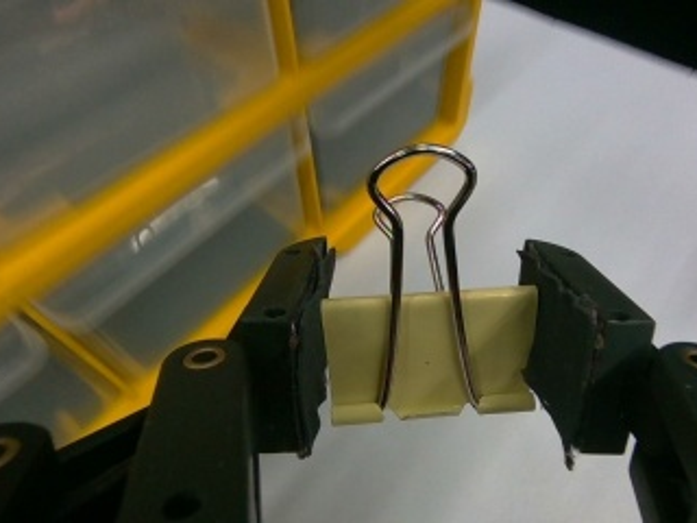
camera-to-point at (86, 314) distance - 154 millimetres
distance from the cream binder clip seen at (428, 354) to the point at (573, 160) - 278 millimetres
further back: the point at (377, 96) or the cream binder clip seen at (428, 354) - the point at (377, 96)
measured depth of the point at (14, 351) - 146 millimetres
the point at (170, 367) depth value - 70 millimetres
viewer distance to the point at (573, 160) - 317 millimetres
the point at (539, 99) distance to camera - 355 millimetres
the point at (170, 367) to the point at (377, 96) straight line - 177 millimetres
